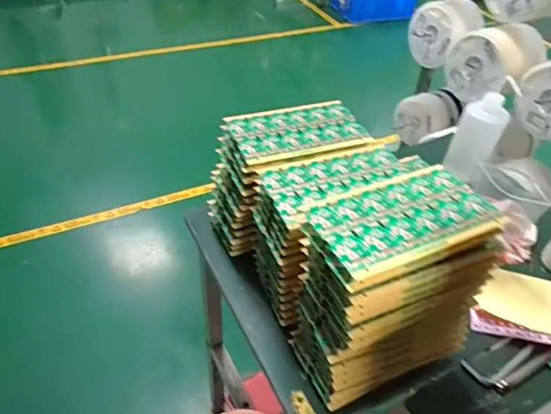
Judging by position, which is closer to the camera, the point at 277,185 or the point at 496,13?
the point at 277,185

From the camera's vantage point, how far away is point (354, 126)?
2.048 feet

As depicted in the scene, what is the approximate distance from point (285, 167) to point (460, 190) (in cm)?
19.2

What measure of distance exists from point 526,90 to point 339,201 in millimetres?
877

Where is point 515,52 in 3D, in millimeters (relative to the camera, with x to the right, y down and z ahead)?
(580, -375, 1111)

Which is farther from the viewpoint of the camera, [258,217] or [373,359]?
[258,217]

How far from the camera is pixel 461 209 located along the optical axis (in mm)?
441

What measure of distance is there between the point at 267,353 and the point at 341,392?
0.411 ft

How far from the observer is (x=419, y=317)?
0.459 m

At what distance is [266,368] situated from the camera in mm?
586

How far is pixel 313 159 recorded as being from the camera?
55.5 centimetres

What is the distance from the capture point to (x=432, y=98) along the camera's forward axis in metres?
1.490

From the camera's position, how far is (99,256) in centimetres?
170.5

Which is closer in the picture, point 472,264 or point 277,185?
point 472,264

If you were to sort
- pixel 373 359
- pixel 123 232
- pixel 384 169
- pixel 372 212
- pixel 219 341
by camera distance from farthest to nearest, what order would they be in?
pixel 123 232 > pixel 219 341 > pixel 384 169 > pixel 373 359 > pixel 372 212

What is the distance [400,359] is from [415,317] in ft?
0.262

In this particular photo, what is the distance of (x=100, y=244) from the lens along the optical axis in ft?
5.699

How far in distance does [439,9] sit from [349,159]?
3.088 ft

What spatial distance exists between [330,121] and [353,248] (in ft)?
0.919

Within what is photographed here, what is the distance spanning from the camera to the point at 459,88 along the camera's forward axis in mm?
1221

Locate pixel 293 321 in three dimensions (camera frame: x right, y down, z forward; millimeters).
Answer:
(23, 147, 583)

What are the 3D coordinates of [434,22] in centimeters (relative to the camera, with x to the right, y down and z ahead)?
(45.0, -52.3, 129.8)

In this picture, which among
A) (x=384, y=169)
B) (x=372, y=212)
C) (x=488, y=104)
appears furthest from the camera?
(x=488, y=104)
